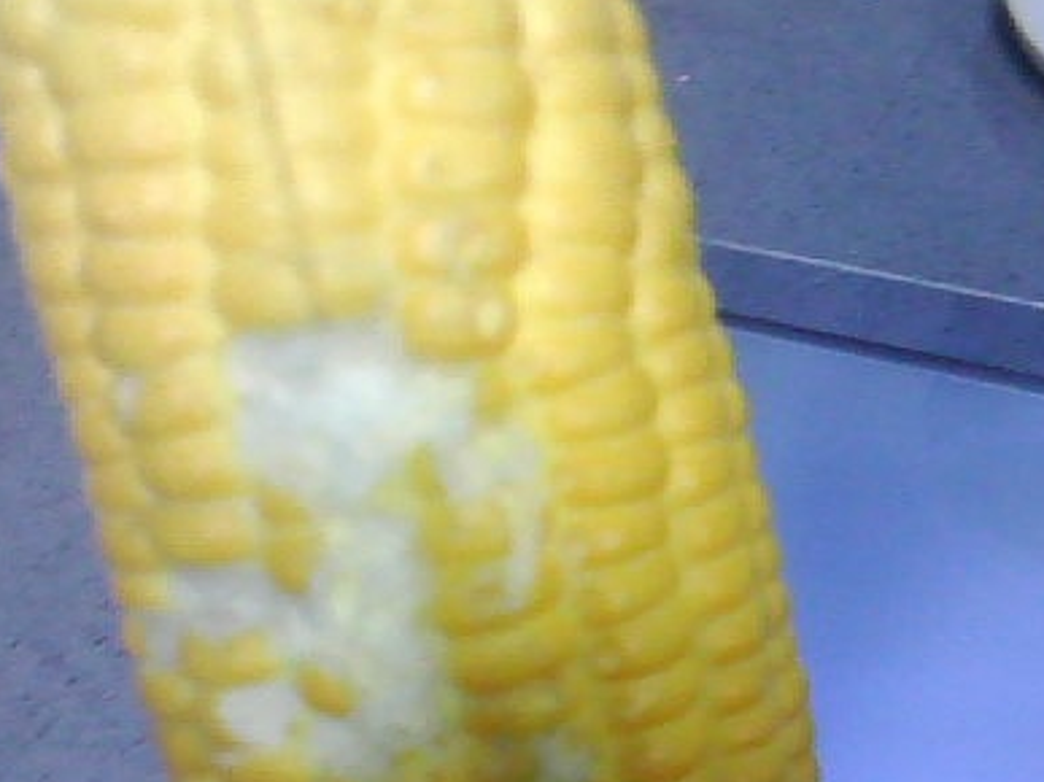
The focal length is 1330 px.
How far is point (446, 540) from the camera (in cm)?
9.2
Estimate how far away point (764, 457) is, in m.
0.68
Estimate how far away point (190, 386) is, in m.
0.09
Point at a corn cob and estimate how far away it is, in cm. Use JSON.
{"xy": [357, 230], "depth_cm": 8.6}
